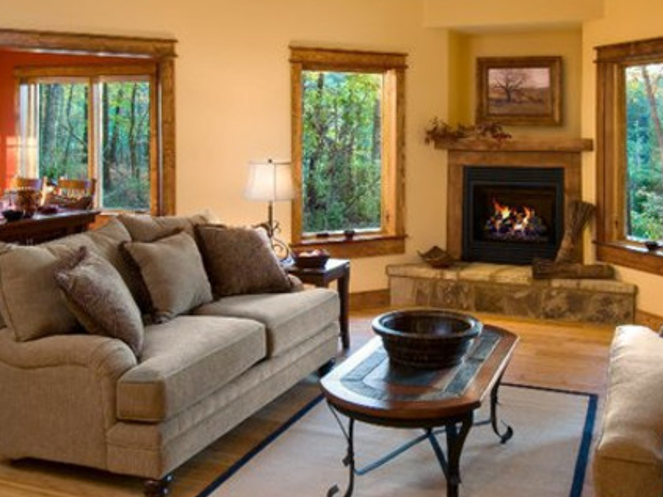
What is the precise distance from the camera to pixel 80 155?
30.0 feet

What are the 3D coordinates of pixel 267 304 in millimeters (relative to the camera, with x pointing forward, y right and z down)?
(4317, -346, 313)

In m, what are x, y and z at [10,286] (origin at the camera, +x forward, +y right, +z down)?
(3.40, -1.34, 0.16)

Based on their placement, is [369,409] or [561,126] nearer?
[369,409]

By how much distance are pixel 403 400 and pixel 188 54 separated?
13.4 ft

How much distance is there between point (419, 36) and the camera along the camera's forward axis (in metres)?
6.75

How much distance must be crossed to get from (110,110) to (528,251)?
16.4ft

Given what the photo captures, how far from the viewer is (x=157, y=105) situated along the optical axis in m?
6.14

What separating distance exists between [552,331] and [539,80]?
234cm

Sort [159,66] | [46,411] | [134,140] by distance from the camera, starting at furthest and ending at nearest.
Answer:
[134,140] → [159,66] → [46,411]

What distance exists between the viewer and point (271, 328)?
4.05 m

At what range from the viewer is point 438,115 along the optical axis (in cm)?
688

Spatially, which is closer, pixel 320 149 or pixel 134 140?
pixel 320 149

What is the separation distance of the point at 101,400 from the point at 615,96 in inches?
189

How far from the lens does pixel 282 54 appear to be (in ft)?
20.8

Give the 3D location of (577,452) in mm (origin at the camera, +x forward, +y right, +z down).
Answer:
(3488, 1150, 954)

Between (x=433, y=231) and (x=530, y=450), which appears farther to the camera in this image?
(x=433, y=231)

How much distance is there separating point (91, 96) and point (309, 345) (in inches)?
222

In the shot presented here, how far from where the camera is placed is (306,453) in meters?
3.60

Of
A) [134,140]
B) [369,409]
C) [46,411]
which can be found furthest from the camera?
[134,140]

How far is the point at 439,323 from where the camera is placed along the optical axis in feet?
11.4

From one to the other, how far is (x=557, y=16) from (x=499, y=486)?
14.5 feet

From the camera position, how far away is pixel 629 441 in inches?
89.3
